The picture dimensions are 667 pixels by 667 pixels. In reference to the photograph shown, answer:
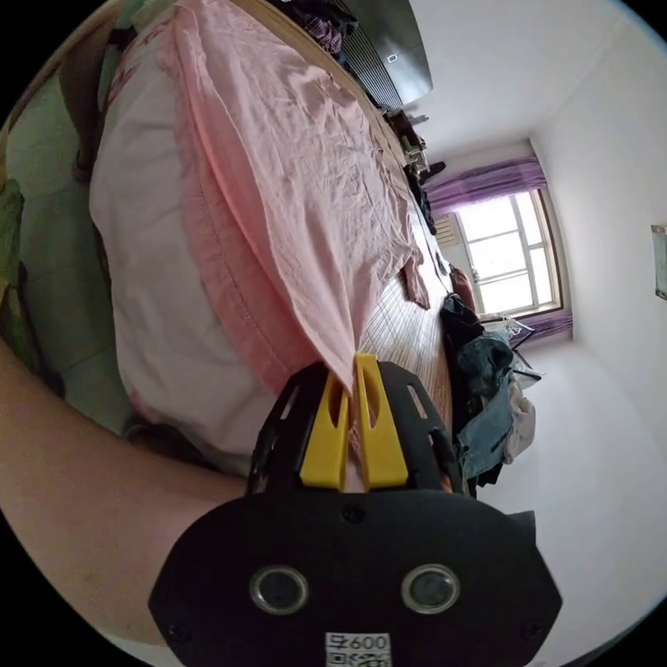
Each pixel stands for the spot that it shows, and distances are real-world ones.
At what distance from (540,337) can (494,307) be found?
5.519 feet

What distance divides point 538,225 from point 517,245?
2.931 feet

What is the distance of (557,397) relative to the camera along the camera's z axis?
11.191 ft

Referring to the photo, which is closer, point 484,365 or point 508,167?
point 484,365

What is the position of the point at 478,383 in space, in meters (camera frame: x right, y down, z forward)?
(0.671, 0.237, 0.934)

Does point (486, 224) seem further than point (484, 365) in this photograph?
Yes

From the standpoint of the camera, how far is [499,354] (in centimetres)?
92.6

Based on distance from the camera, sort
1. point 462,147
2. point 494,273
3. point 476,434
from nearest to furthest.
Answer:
point 476,434, point 462,147, point 494,273

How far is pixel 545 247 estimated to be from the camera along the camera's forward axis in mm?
4377

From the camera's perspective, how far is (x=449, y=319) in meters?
1.068

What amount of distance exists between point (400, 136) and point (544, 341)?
6.672m

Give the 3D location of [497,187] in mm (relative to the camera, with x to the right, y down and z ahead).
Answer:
(4057, -3706, 4210)

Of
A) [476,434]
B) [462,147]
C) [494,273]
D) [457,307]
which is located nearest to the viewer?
[476,434]

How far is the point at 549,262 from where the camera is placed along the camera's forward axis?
14.585ft

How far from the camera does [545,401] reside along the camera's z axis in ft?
11.718

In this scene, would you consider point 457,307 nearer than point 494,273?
Yes

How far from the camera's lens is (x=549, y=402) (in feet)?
11.428

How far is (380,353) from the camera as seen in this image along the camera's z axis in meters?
0.446

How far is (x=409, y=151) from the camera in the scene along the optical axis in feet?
8.683

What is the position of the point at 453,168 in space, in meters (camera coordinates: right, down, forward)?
(2.998, -4.250, 4.532)

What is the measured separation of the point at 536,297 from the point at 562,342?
1.562 metres

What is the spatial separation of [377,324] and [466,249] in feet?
20.960

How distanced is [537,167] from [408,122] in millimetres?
4323
